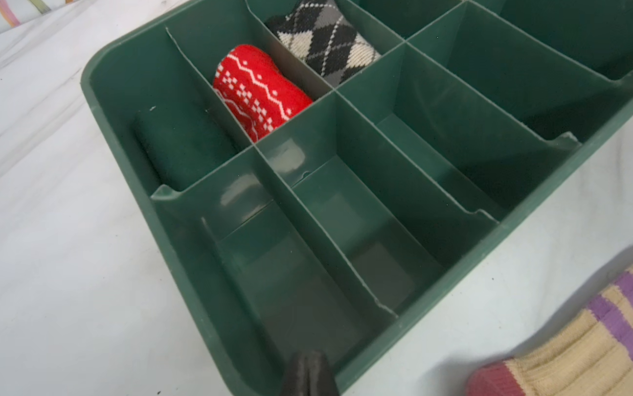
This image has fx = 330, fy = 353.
From the camera, how far is the green tray near (98, 91) (inches)? -> Approximately 7.9 inches.
In terms of distance to the camera, which is greater: the surface at (500, 291) or the surface at (455, 160)? -> The surface at (455, 160).
Tell me the distance from the viewpoint to the surface at (241, 50). Answer in inches. -> Approximately 9.3 inches.
